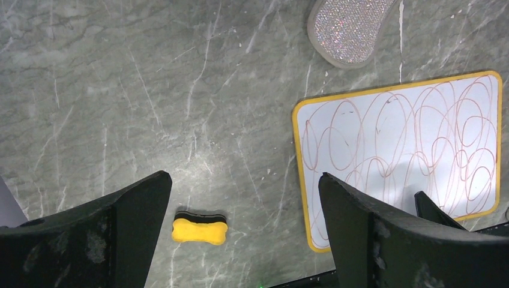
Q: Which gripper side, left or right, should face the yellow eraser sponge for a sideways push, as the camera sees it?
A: left
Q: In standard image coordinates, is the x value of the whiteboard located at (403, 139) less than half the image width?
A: no
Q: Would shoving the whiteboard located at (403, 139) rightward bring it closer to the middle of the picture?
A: no
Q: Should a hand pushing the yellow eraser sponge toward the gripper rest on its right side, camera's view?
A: no
